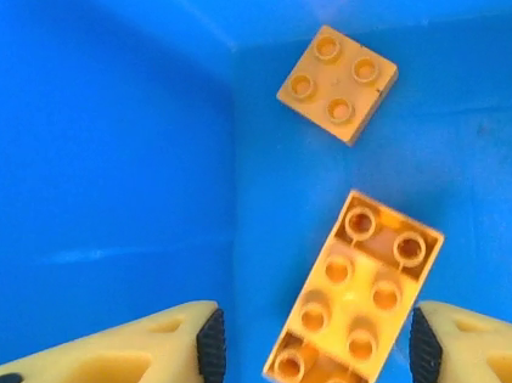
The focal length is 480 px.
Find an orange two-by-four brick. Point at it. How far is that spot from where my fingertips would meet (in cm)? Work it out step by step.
Where the fingertips would meet: pixel (318, 323), depth ≈ 9.3 cm
Orange two-by-four brick: pixel (354, 313), depth ≈ 14.3 cm
Ahead = object depth - fingertip depth = 14.3 - 9.3 = 5.0 cm
Right of the fingertips ≈ 1.1 cm
Down from the fingertips ≈ 1.6 cm
Straight-line distance = √(ahead² + right² + down²) = √(5.0² + 1.1² + 1.6²) = 5.4 cm
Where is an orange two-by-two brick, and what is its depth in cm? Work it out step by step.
Location: (337, 84)
Opposite edges: (300, 59), (376, 107)
Apparent size = √((376 - 300)² + (107 - 59)²) = 90 px
Actual size ≈ 3.2 cm
Depth = focal length × actual size / apparent size = 480 × 3.2 / 90 = 17.1 cm
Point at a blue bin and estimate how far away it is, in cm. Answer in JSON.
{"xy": [80, 161], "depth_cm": 10.2}
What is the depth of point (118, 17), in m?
0.117
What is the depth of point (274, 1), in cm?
14.9
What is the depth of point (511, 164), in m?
0.157
